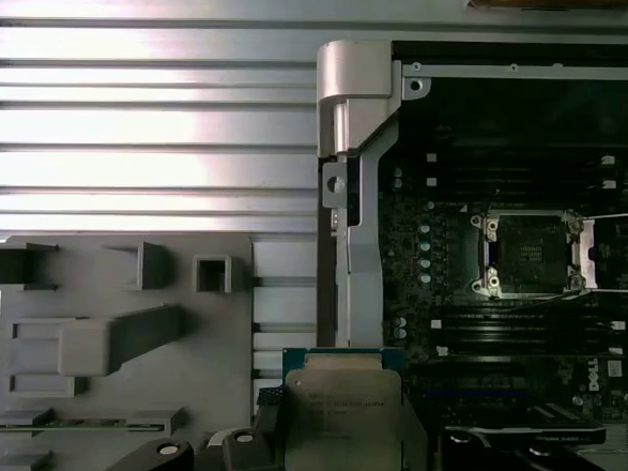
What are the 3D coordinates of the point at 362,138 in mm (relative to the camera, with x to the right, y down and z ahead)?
(24, -49, 213)

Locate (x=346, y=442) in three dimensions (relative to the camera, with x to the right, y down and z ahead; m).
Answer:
(0.011, 0.074, 0.150)

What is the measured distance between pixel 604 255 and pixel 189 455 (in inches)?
14.77

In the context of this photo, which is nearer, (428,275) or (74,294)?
(428,275)

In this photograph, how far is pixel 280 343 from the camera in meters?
0.369

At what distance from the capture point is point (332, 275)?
0.355 meters

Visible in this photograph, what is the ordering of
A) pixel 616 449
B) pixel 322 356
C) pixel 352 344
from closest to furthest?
pixel 322 356 → pixel 352 344 → pixel 616 449

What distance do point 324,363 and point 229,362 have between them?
23.0cm

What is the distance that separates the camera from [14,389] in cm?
35.1

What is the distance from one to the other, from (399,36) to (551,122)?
0.169 meters

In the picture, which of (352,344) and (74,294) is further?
(74,294)

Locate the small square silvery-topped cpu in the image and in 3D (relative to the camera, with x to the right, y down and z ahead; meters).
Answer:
(341, 421), at (0.010, 0.066, 0.151)

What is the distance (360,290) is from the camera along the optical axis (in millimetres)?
203

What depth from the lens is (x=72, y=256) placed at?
37.2 centimetres

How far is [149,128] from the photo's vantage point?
38.7cm

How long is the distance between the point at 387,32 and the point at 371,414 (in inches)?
14.03

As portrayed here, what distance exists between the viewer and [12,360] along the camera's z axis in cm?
36.1

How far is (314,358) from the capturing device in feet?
0.511
